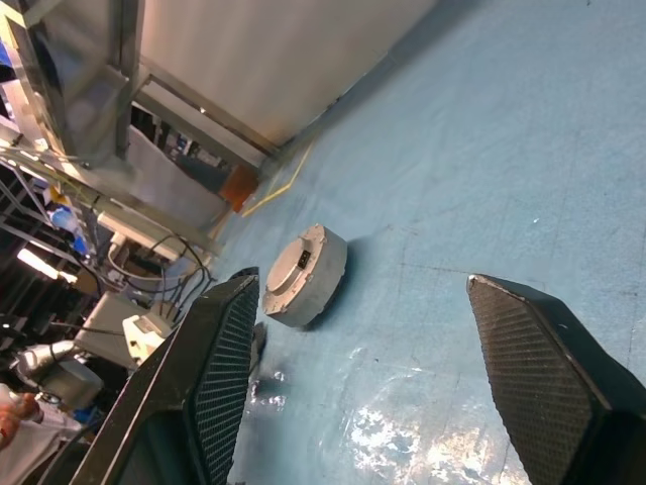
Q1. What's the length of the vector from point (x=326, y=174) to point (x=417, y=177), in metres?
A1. 0.272 m

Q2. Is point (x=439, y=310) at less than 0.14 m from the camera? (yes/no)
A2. No

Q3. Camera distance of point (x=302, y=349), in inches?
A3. 14.6 in

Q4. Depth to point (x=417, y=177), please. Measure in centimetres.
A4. 35.4 cm

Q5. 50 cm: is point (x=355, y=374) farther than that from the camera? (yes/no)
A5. No

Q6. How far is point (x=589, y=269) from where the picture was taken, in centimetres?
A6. 17.8 cm

